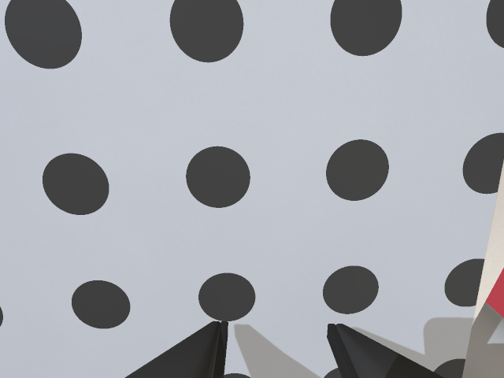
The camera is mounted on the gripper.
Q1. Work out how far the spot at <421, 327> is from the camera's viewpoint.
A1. Around 10.9 centimeters.

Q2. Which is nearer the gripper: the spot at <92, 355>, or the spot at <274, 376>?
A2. The spot at <274, 376>.

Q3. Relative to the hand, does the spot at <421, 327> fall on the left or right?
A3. Right.

